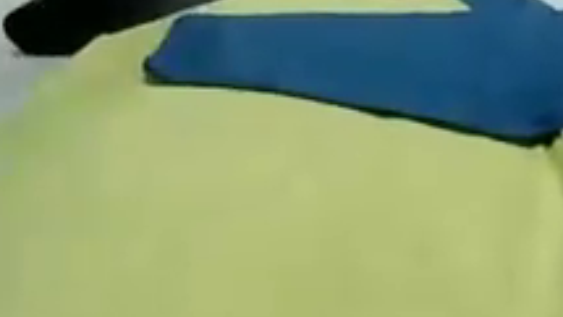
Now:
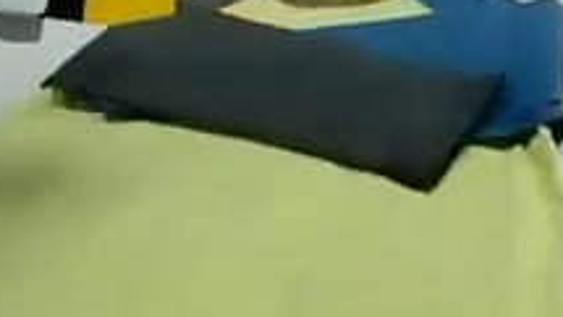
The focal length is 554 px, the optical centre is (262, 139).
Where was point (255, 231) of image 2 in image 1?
[287, 201]
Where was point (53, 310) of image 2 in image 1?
[85, 260]
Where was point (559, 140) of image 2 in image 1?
out of view
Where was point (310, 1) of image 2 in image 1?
out of view
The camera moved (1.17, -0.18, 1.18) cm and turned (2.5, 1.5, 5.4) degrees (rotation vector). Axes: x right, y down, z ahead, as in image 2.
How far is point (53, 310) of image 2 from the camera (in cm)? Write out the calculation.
In image 1: (85, 260)
Lens distortion: too large to triangulate
Depth by eye ≈ 23.5 cm
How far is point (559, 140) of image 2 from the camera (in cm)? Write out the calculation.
In image 1: out of view, so can't triangulate
Depth by eye ≈ 24.7 cm
